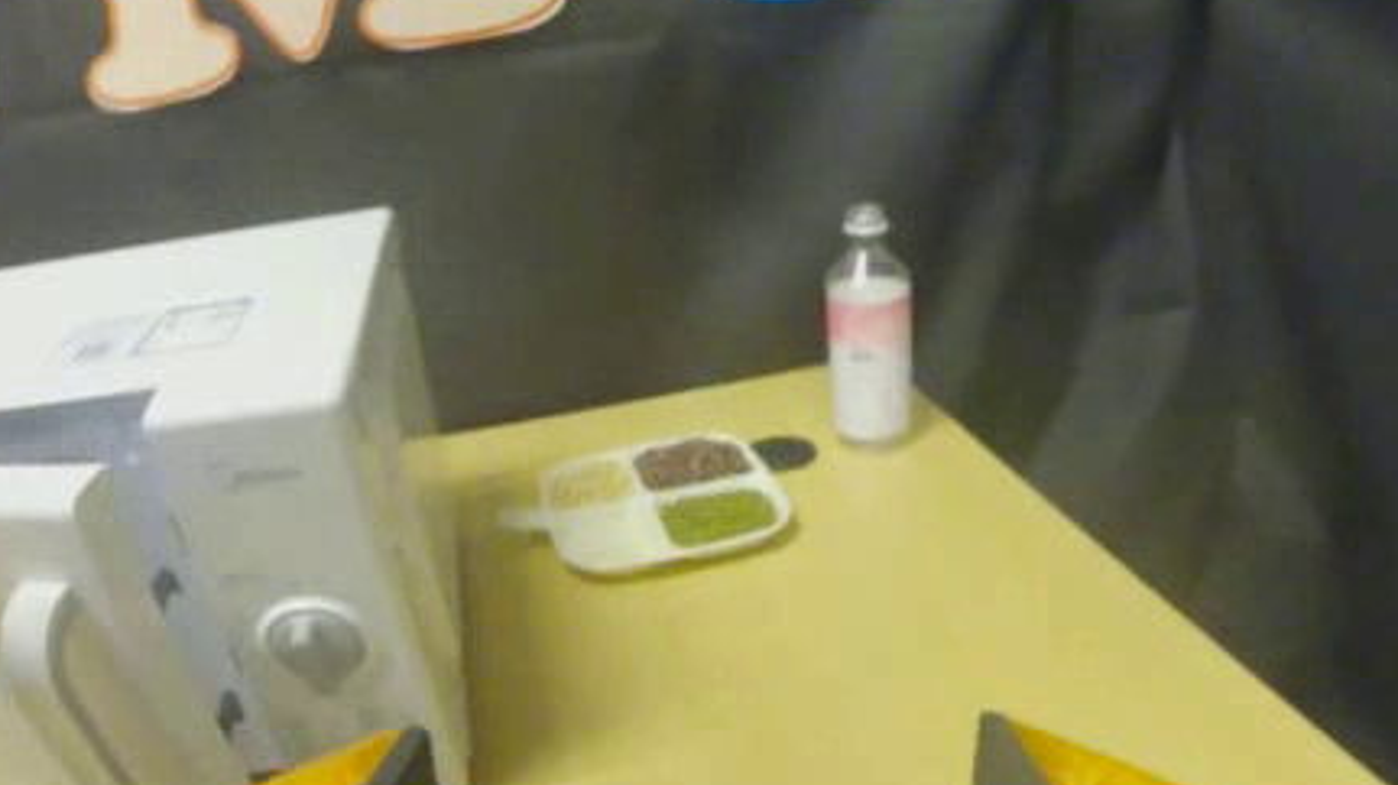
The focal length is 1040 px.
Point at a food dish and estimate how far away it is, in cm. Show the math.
Position in the image: (660, 504)
Opposite edges: (536, 531), (780, 482)
Apparent size = sqrt((780 - 536)**2 + (531 - 482)**2) = 249 px
Actual size ~ 17.0 cm
Distance from the camera = focal length * actual size / apparent size = 1040 * 17.0 / 249 = 71.0 cm
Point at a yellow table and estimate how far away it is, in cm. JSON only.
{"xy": [848, 776], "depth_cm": 43.9}
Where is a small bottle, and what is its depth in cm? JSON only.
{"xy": [870, 329], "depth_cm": 72.5}
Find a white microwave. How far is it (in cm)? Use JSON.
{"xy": [137, 549], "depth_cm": 35.4}
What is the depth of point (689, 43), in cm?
78.5
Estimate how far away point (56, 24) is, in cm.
66.7
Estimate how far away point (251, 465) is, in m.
0.357
